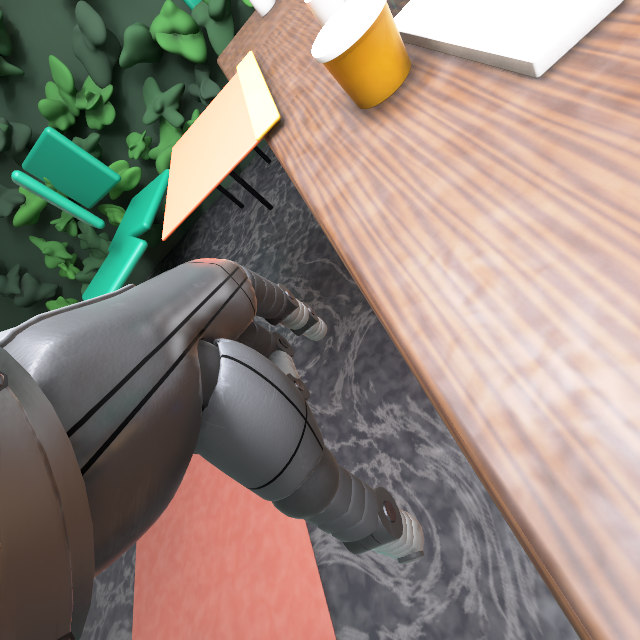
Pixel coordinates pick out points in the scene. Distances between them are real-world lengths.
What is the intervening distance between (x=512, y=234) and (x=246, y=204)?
233.0 cm

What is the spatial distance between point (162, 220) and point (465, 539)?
109.36 inches

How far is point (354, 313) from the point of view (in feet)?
4.485

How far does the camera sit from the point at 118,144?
237.4 centimetres

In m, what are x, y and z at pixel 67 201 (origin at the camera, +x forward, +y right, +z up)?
(1.724, -1.191, 0.559)

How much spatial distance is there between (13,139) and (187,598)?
8.267 feet

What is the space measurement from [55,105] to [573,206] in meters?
2.589

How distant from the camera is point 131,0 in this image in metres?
1.962

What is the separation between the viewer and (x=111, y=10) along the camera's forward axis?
1964 millimetres

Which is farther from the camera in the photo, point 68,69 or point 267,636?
point 68,69

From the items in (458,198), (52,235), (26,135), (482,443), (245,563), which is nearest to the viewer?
(482,443)

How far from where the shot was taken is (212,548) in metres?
1.297

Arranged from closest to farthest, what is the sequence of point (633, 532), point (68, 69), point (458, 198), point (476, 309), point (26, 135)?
point (633, 532) < point (476, 309) < point (458, 198) < point (68, 69) < point (26, 135)

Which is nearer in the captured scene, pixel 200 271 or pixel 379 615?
pixel 200 271

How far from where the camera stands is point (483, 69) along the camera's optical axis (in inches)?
14.92

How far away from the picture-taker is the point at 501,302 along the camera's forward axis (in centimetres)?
25.9

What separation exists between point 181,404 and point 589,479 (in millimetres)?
217

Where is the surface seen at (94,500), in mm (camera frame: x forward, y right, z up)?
(49, -30, -24)

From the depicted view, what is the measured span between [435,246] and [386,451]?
2.827ft

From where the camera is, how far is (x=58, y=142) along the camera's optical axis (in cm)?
193.1

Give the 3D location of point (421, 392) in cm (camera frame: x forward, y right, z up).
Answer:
(106.2, 29.5, -21.1)

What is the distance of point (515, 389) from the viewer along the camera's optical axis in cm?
22.9

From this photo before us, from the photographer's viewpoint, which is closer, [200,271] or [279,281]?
[200,271]
